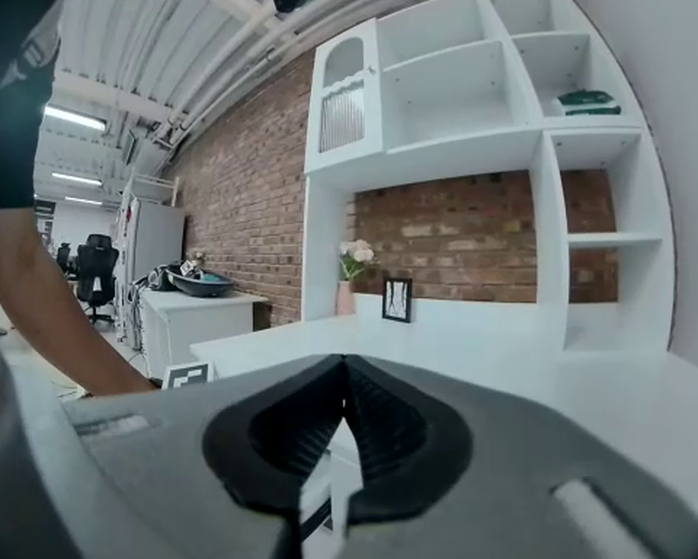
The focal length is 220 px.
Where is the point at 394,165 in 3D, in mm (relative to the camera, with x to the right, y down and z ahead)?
(148, -357, 624)

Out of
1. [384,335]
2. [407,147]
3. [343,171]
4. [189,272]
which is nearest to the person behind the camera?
[407,147]

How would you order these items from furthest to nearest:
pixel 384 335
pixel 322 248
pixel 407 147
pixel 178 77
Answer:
1. pixel 178 77
2. pixel 322 248
3. pixel 384 335
4. pixel 407 147

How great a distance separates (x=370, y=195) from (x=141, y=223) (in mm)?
2287

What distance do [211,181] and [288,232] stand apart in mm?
1350

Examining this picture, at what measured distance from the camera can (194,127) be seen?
2.006 meters

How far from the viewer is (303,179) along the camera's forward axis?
45.39 inches

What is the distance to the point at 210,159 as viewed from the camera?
6.109 feet

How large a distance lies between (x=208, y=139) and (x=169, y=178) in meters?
1.587

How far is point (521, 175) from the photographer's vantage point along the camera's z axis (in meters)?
0.605

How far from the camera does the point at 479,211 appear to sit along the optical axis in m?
0.703

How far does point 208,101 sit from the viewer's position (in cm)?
150.4

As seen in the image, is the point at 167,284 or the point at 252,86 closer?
the point at 167,284

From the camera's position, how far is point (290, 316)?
124.1 cm

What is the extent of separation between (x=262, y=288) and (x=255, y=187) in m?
0.729

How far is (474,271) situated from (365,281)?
0.447 meters

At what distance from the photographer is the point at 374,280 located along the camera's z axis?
37.20 inches

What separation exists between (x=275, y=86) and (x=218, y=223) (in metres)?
1.265

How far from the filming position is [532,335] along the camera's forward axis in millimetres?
529

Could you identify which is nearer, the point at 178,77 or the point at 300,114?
the point at 300,114

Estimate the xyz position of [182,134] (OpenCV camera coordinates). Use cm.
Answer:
(-210.3, -172.3, 195.1)

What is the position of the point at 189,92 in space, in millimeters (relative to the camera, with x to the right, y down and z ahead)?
(-1552, -1724, 1341)

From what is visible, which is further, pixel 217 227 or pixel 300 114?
pixel 217 227
